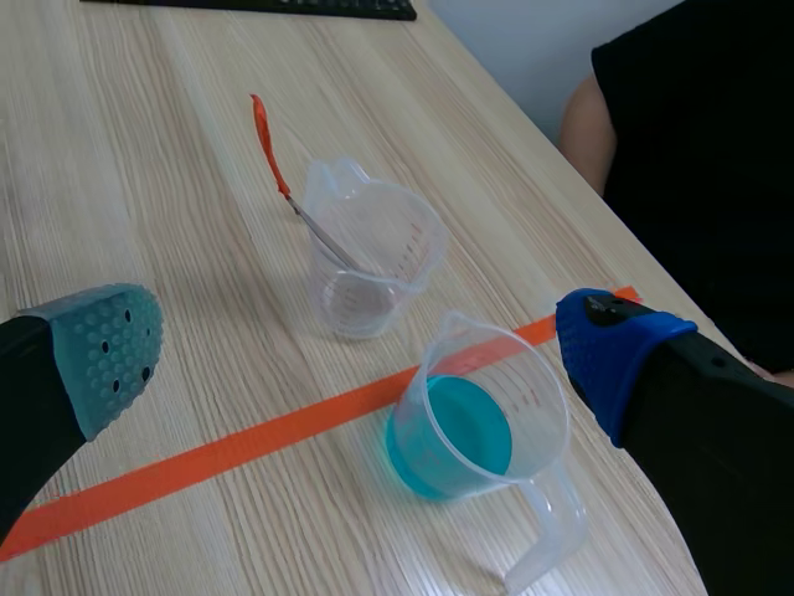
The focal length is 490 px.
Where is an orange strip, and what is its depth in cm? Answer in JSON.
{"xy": [81, 509], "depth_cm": 26.1}
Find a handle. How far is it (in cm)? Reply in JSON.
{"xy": [550, 493], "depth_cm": 25.9}
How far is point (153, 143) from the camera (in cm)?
42.5
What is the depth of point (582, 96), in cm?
72.1
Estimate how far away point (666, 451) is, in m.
0.082
